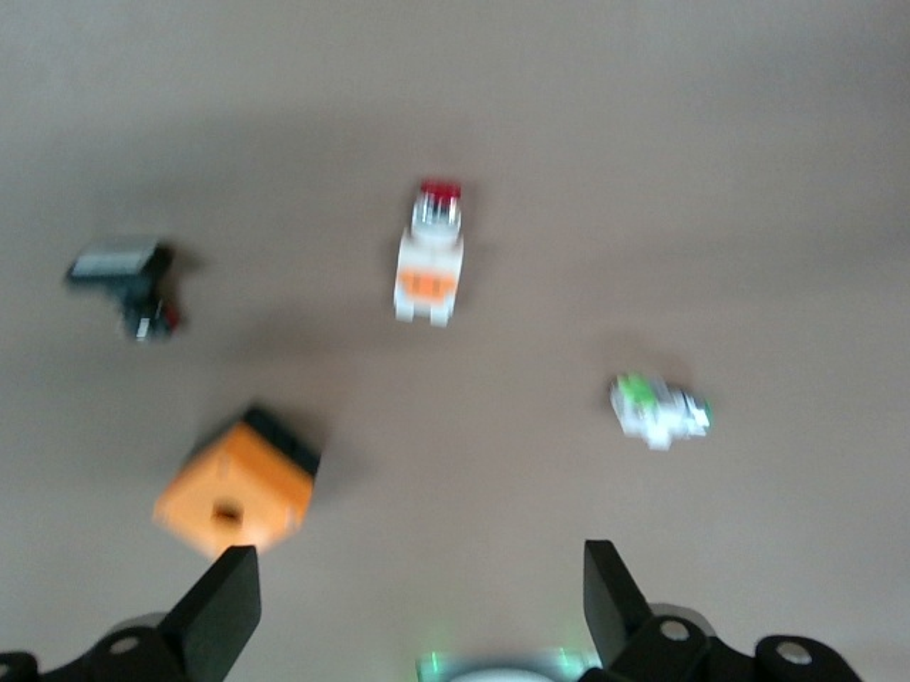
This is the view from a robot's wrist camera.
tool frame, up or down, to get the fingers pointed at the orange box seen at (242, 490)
down
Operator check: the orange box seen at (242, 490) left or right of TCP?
left
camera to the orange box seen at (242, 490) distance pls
356 millimetres
